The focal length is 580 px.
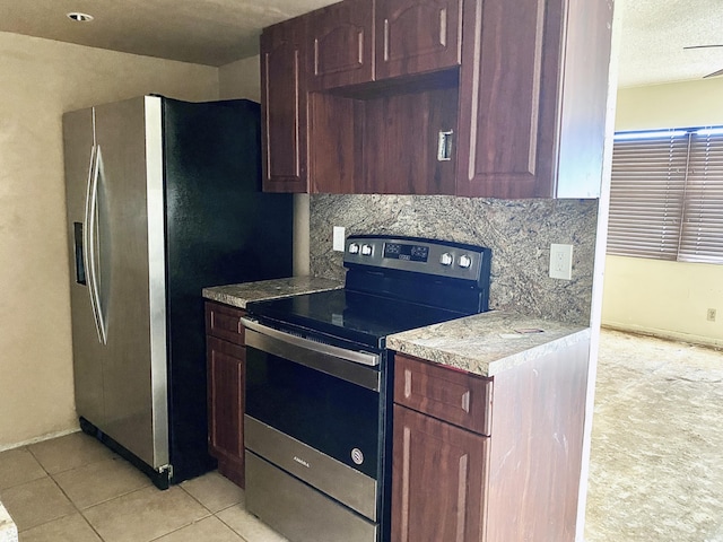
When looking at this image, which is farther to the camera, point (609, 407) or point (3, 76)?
point (609, 407)

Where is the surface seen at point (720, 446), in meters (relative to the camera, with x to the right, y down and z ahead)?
(2.02, 0.99, 3.26)

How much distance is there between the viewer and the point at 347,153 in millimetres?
2693

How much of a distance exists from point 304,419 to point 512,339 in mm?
830

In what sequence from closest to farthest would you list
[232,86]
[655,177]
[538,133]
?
[538,133]
[232,86]
[655,177]

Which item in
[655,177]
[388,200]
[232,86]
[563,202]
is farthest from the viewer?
[655,177]

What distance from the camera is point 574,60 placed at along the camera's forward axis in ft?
5.75

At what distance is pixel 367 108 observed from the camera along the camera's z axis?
8.78 feet

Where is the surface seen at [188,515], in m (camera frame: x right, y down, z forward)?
(-0.74, 1.04, 2.48)

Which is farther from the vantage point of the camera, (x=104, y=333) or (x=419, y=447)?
(x=104, y=333)

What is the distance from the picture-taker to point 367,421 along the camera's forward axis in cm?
191

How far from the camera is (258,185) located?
2.84 metres

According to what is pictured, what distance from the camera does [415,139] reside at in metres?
2.49

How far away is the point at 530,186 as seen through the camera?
1.81 m

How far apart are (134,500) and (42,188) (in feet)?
5.49

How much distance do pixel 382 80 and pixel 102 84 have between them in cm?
182

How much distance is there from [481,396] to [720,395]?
3342 millimetres

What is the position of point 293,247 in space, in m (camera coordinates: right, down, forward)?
(-0.37, -0.13, 3.14)

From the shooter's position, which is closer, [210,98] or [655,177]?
[210,98]

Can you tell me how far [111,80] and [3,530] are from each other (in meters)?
2.98

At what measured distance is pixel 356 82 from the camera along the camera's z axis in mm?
2293

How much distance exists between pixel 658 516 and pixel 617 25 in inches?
80.1

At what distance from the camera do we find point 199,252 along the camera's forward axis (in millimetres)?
2646
